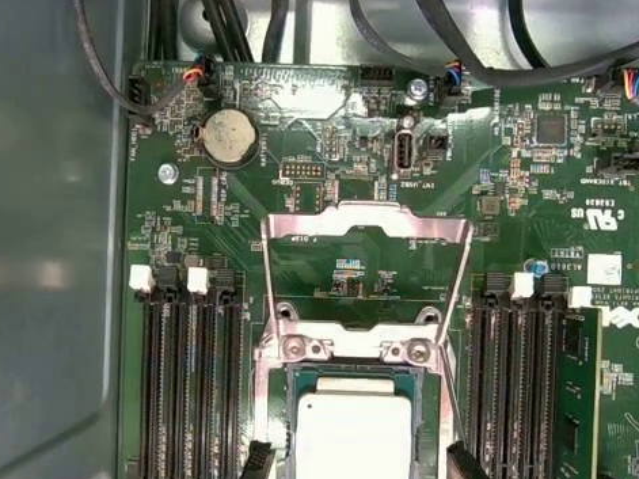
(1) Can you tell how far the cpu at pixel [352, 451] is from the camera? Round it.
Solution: 8 inches
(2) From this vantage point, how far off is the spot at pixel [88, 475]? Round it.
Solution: 7 inches
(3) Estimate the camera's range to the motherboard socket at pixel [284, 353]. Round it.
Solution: 8 inches
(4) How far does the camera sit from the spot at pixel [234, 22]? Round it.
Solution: 9 inches
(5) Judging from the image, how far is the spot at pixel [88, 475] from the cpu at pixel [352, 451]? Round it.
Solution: 4 inches
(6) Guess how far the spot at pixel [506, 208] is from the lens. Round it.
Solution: 8 inches
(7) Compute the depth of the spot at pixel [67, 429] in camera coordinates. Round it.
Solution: 7 inches
